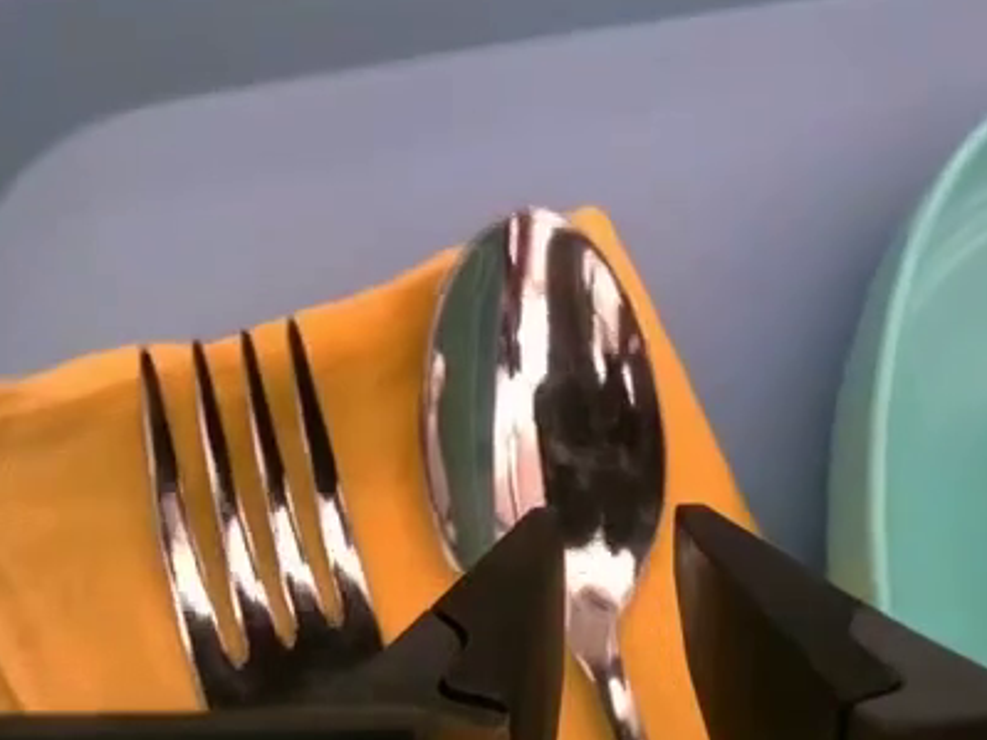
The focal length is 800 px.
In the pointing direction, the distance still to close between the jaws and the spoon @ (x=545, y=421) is 0.6 inches.
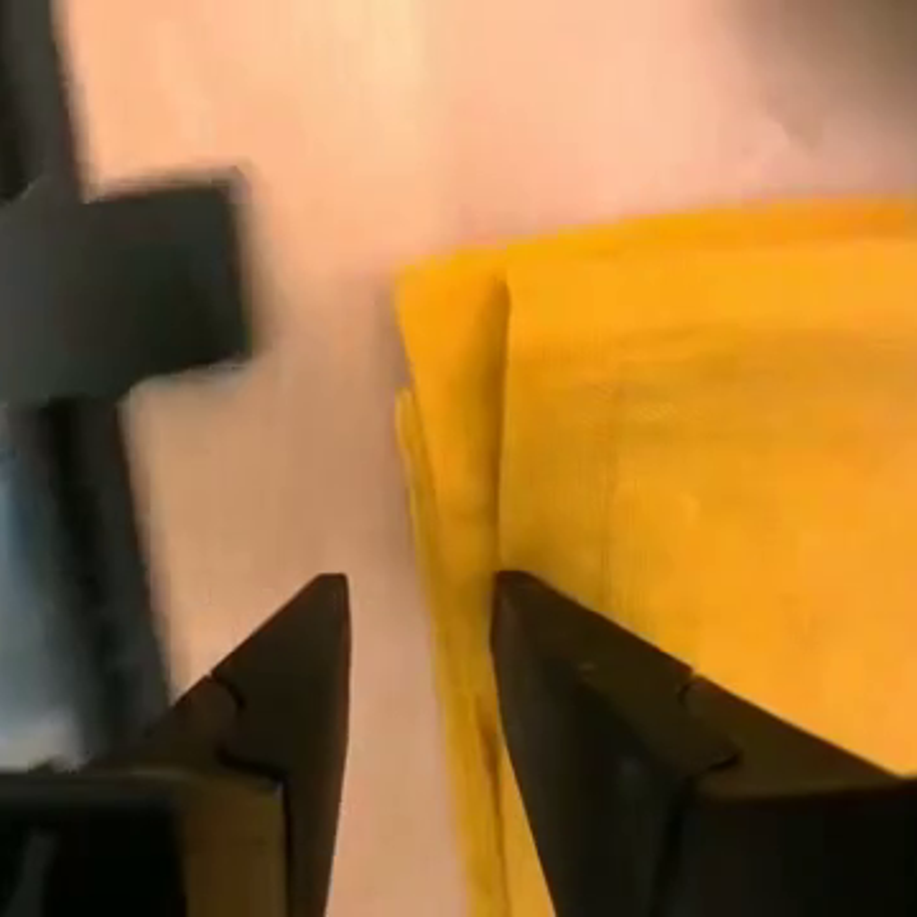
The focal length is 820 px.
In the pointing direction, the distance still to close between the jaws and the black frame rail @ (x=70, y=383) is 0.6 inches.
